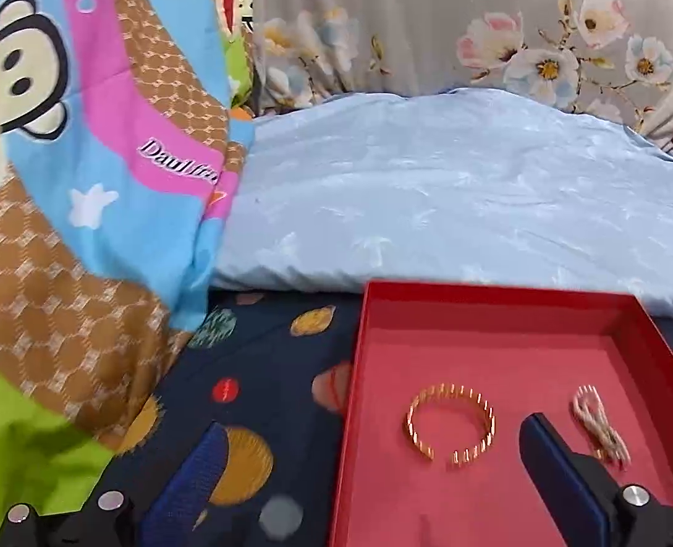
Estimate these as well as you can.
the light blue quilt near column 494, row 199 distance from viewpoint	44.3 cm
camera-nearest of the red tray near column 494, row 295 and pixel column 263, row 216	The red tray near column 494, row 295
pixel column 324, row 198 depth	44.3 cm
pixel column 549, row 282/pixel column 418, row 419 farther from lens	Pixel column 549, row 282
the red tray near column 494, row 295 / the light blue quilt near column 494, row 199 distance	21.1 cm
